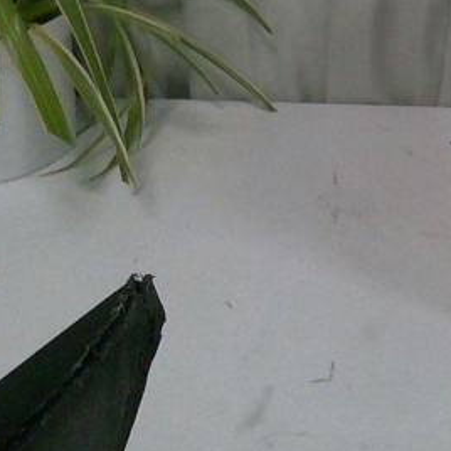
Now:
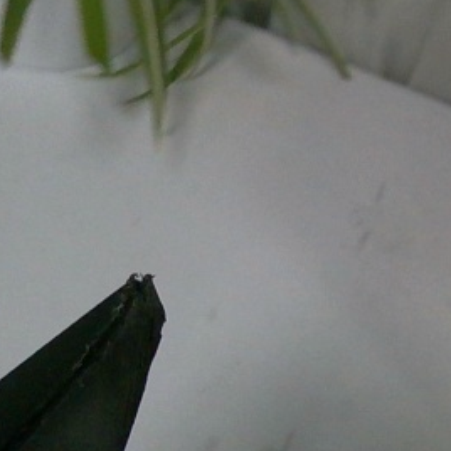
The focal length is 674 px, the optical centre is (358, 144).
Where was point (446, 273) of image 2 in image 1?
[414, 217]
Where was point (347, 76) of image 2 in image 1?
[272, 108]
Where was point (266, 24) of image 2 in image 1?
[187, 94]
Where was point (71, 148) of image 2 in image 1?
[55, 228]
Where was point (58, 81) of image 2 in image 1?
[23, 184]
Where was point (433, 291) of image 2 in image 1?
[408, 233]
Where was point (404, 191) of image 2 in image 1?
[354, 172]
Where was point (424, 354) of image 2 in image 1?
[419, 276]
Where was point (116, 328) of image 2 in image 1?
on the gripper
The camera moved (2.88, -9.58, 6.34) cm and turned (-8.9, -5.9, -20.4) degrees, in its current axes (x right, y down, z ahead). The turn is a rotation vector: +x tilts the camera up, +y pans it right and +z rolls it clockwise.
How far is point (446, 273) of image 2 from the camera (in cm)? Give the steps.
Match in image 1: (414, 217)
Lens distortion: small
Without the rotation = (414, 217) rotated by (8.9, 5.9, 20.4) degrees = (472, 142)
Parallax in y = 142 - 273 = -131 px
Pixels from centre = 142 - 144 = -2 px
Depth = (focal length * move down - pixels from centre * move ahead) / parallax = (674 * (-9.58) - (-2) * 6.34) / (-131) = (-6456.92 - (-12.68)) / (-131) = -6444.24 / (-131) = 49.2 cm
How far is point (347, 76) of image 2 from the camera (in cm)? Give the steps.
Match in image 1: (272, 108)
Lens distortion: small
Without the rotation = (272, 108) rotated by (8.9, 5.9, 20.4) degrees = (376, -12)
Parallax in y = -12 - 76 = -88 px
Pixels from centre = -12 - 144 = -156 px
Depth = (focal length * move down - pixels from centre * move ahead) / parallax = (674 * (-9.58) - (-156) * 6.34) / (-88) = (-6456.92 - (-989.04)) / (-88) = -5467.88 / (-88) = 62.1 cm
